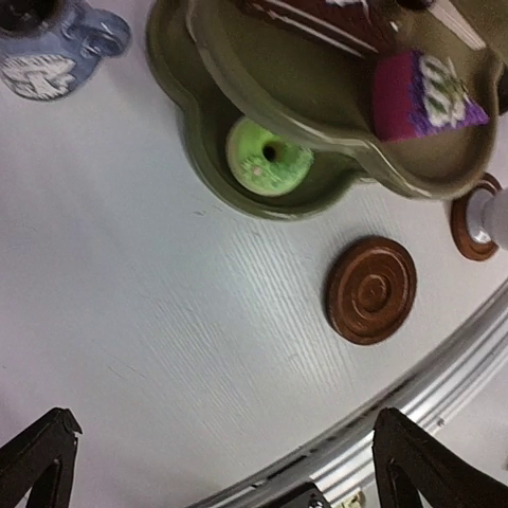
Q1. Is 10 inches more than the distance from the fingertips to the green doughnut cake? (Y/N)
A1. Y.

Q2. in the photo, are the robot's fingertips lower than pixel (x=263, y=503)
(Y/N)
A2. N.

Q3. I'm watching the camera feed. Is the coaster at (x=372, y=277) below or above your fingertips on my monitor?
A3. Above.

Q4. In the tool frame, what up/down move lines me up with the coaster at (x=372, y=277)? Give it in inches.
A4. 3.2 inches down.

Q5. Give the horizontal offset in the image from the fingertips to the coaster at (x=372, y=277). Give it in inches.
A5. 5.6 inches right.

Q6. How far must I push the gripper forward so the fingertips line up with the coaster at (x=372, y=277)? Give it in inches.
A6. 8.9 inches.

